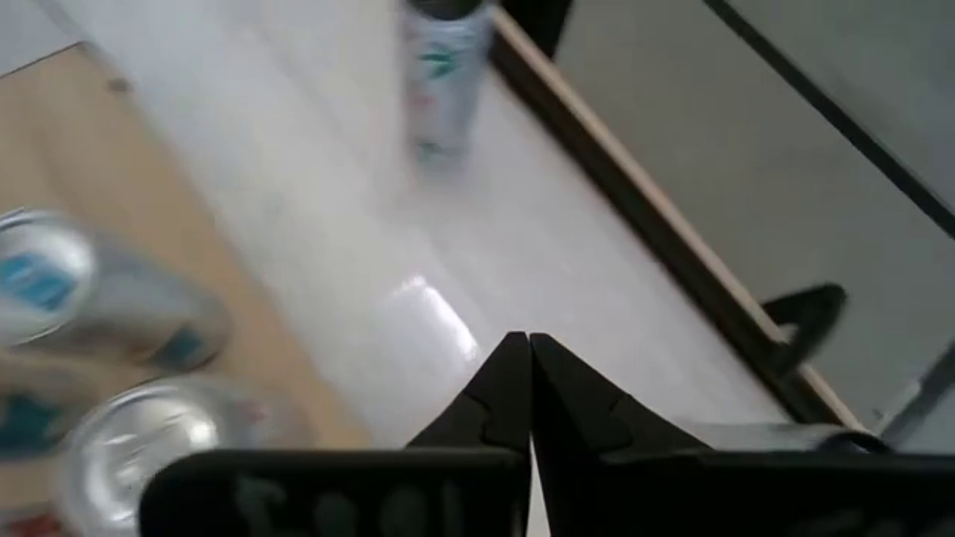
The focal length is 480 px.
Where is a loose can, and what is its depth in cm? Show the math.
Pixel: (445, 75)
Endpoints: (405, 83), (479, 83)
Size in pixels = 479 − 405 = 74 px
True size ≈ 5.0 cm
Distance = focal length × true size ÷ size in pixels = 480 × 5.0 ÷ 74 = 32.4 cm
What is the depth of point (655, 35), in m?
1.38
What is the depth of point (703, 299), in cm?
38.8
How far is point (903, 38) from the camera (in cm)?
144.1
